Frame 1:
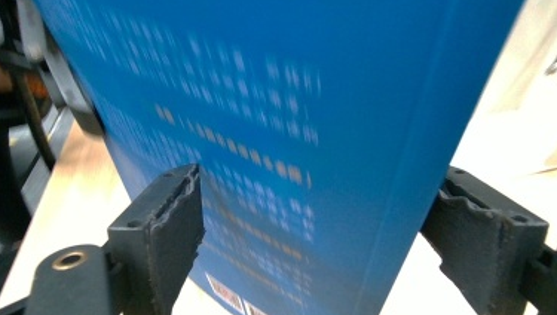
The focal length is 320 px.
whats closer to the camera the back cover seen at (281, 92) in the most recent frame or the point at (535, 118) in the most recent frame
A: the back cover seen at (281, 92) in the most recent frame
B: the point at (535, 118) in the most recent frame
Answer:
A
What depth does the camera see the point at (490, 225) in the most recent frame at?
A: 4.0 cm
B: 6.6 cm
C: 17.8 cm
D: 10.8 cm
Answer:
B
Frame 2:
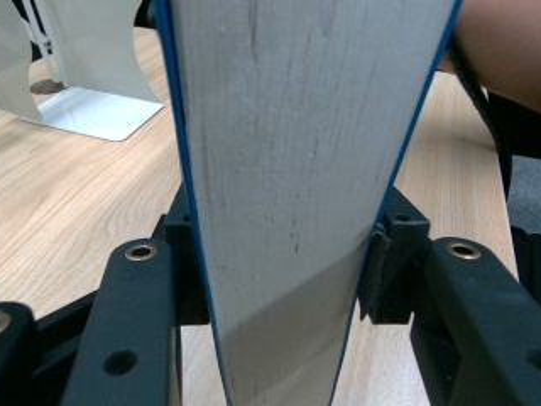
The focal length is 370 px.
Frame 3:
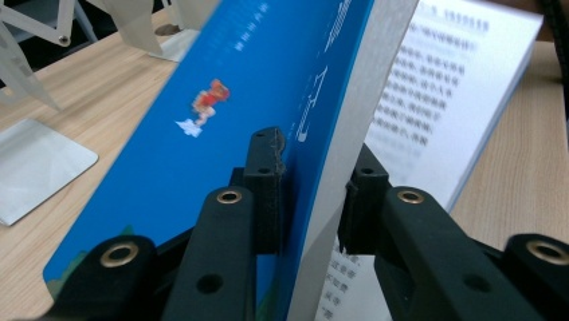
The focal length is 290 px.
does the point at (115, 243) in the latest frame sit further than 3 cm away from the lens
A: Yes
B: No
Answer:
A
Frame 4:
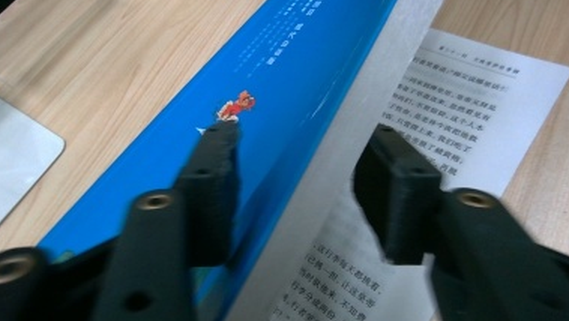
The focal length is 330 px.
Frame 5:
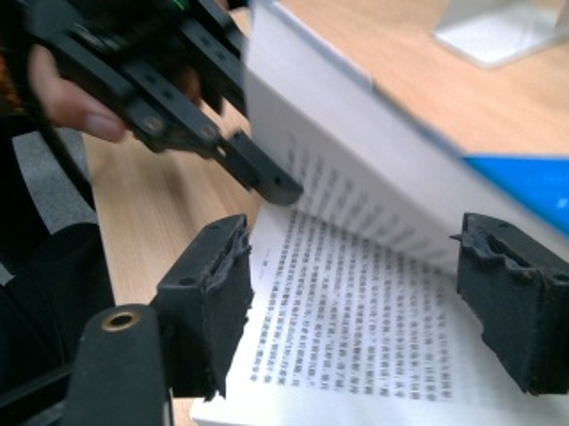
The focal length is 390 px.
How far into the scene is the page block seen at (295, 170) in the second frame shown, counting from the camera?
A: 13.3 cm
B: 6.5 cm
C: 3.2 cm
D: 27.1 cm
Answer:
B
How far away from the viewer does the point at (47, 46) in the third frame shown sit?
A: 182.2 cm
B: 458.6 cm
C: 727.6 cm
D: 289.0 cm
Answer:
A
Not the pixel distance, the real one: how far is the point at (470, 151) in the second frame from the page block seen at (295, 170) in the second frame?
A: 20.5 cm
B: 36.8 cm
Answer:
B
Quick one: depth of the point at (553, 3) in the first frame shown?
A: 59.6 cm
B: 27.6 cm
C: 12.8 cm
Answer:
B
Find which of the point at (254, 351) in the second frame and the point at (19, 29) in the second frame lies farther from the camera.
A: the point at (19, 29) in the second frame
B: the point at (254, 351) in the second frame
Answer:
A
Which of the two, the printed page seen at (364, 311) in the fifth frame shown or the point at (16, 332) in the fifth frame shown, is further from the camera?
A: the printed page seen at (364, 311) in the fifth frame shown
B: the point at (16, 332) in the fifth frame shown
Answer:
B
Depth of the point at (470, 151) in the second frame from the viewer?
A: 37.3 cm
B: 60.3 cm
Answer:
A
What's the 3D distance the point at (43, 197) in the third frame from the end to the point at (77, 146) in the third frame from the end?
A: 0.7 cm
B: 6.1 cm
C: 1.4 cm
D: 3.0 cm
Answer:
B
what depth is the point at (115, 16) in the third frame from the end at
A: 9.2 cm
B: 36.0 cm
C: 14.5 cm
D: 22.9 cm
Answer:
B
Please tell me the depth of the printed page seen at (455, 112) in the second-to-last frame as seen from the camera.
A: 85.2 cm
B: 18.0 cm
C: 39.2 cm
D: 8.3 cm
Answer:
B
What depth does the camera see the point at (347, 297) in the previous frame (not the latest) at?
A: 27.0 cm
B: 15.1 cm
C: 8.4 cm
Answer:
B
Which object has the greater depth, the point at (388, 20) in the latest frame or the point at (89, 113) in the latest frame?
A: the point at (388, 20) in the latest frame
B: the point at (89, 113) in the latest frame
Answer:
A
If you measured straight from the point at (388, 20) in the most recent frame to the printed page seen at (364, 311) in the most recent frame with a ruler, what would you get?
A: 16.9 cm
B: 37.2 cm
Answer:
B
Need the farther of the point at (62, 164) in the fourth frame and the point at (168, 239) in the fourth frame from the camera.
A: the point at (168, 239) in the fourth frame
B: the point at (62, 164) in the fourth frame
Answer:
B
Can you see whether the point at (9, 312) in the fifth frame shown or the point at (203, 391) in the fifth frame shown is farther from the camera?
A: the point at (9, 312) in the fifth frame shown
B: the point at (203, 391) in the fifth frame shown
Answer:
A
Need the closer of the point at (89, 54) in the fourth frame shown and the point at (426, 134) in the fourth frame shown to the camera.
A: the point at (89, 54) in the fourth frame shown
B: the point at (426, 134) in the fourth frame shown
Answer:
B
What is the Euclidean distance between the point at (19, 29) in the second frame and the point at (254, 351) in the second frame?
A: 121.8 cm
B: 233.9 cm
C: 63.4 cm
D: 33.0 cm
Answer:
D
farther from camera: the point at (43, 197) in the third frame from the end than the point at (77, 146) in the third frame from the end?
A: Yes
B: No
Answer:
B
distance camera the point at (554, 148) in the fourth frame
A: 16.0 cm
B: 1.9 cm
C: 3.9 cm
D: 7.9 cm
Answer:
A
